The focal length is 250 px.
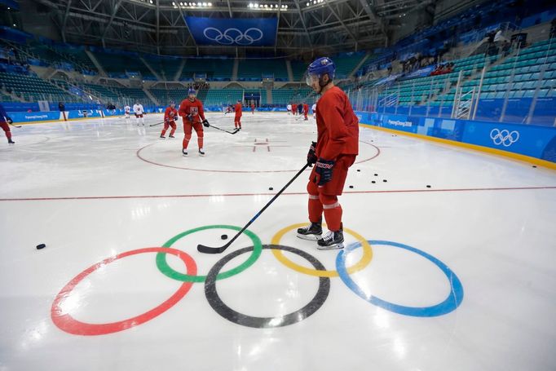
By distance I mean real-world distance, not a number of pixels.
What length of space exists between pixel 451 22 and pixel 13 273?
30.5 m

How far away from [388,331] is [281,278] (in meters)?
0.84

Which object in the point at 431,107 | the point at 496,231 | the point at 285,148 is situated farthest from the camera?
the point at 431,107

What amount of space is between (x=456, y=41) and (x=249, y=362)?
28.7 meters

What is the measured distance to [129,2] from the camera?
29484mm

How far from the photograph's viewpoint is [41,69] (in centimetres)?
2752

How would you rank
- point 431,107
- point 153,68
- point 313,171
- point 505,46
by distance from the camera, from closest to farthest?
point 313,171 → point 431,107 → point 505,46 → point 153,68

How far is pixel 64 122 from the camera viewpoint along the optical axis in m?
18.6

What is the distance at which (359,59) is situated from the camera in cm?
3728

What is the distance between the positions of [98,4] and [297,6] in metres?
22.8

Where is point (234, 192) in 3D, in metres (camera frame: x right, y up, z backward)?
(-0.72, -0.11, -4.19)

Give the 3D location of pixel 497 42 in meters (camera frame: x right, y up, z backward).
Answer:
(14.18, 9.21, -16.44)

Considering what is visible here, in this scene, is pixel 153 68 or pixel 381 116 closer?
pixel 381 116

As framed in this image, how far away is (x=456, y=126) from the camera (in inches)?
349

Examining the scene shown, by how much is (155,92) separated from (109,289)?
147 feet

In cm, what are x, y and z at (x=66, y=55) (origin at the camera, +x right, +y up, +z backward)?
(-2679, 1642, -3225)

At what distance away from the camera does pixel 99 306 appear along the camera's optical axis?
179 cm

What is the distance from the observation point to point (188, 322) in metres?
1.65

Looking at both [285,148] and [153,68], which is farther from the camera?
[153,68]

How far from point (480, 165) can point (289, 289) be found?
656 cm

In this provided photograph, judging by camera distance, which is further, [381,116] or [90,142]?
[381,116]

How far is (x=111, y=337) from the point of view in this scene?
5.07 ft

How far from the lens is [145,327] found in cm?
161
